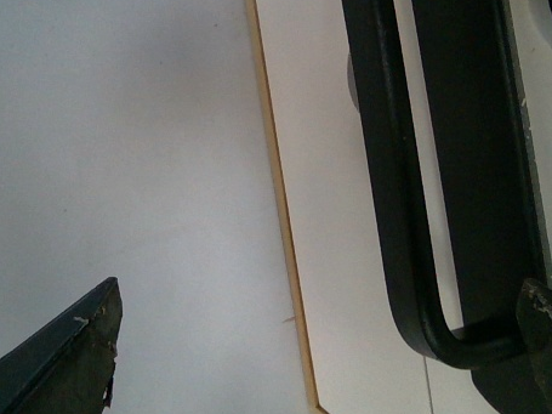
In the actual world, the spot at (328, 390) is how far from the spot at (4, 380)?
roughly 209 mm
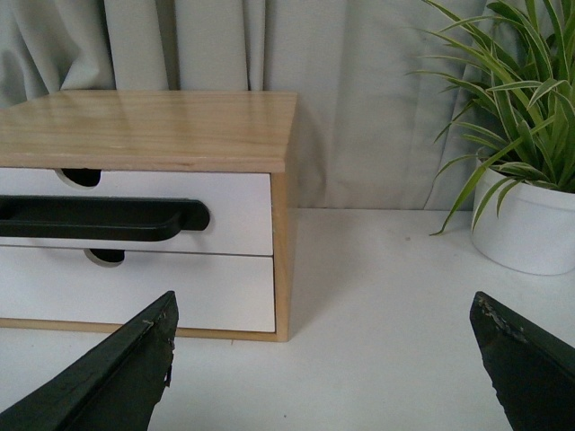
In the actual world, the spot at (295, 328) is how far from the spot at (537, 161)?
roughly 370 mm
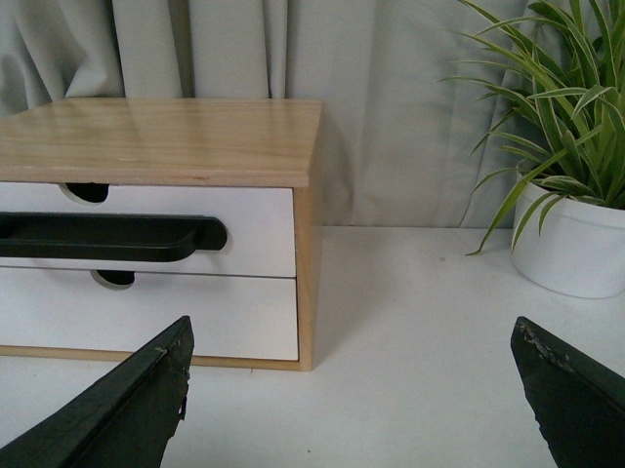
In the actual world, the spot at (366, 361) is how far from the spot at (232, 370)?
roughly 135 mm
